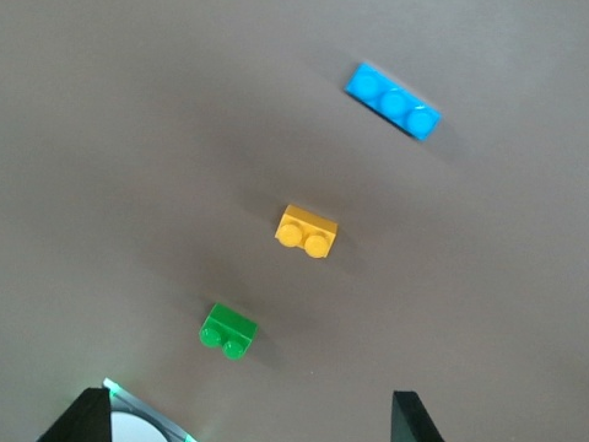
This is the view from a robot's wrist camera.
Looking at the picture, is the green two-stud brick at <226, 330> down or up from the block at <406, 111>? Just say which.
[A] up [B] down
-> B
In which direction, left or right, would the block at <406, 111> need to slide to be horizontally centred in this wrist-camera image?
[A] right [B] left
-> B
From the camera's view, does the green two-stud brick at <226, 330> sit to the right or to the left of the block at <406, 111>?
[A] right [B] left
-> B
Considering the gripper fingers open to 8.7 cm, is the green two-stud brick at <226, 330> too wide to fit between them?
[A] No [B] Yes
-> A
